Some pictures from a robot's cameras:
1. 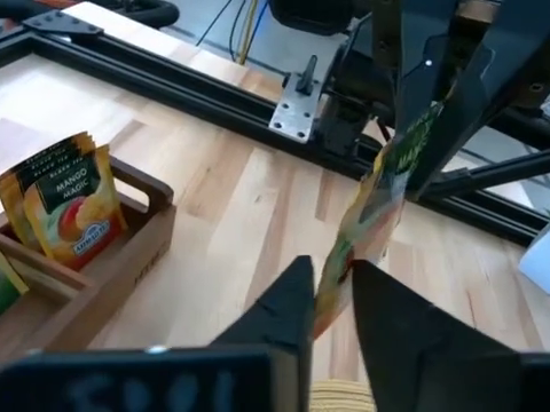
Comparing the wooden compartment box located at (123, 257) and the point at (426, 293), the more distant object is the point at (426, 293).
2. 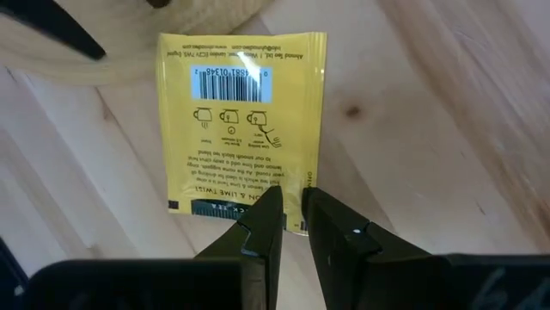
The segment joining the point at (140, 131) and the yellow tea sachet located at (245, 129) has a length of 1.8 in.
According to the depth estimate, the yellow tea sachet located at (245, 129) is 3.7 in from the camera.
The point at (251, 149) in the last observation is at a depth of 3.8 in.
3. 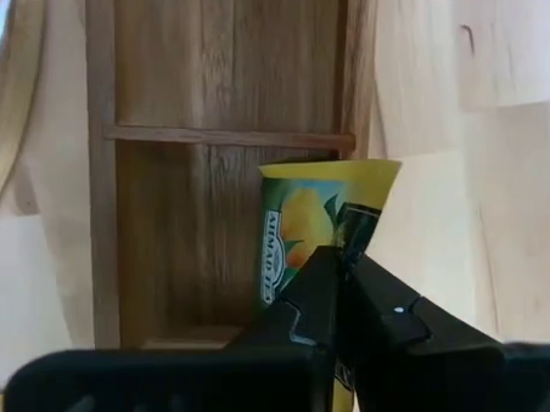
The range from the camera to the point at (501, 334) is 6.6 in.
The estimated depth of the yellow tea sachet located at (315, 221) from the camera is 4.5 in.
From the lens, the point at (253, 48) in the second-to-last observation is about 3.4 in away.
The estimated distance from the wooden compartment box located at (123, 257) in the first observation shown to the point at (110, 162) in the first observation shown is 2.7 in.
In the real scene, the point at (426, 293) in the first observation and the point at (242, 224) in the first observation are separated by 7.7 in, point to point.
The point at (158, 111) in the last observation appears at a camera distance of 6.2 in.
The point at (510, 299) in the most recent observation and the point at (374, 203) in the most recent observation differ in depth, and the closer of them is the point at (374, 203) in the most recent observation.
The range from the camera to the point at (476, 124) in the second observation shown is 2.8 in.
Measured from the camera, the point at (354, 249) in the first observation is 4.0 in away.
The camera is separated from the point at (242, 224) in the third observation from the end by 13.9 in.
